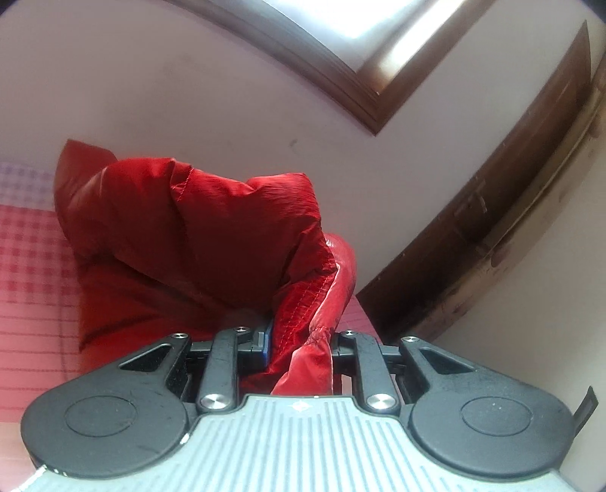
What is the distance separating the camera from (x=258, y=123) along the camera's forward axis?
1.451ft

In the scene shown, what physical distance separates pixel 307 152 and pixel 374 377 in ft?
1.62

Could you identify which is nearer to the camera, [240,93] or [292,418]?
[292,418]

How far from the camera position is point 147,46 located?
26.5cm

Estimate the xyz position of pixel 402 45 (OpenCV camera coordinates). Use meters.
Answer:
(0.210, -0.431, 0.443)

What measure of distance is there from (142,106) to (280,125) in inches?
9.37

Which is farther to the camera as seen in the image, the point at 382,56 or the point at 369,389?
the point at 382,56

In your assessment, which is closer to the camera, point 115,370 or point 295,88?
point 115,370

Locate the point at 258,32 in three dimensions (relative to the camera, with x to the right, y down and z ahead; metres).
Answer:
(-0.065, -0.328, 0.324)

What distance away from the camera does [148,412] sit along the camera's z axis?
51 millimetres

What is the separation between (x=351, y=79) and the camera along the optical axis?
1.432ft

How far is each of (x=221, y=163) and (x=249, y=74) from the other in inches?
6.48

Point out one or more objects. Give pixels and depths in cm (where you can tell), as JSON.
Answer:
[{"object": "pale wall", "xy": [171, 83], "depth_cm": 32.7}, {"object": "shiny red padded jacket", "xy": [182, 235]}]

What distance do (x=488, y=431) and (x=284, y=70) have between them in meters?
0.49

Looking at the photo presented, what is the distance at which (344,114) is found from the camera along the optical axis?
1.579 ft

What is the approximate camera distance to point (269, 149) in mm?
482

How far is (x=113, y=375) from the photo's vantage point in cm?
6.1

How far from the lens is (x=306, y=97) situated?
1.431ft
